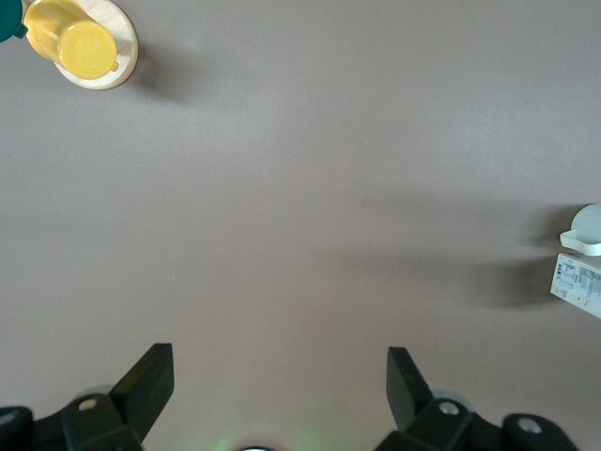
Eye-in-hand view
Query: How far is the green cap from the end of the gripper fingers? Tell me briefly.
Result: 38.6cm, roughly.
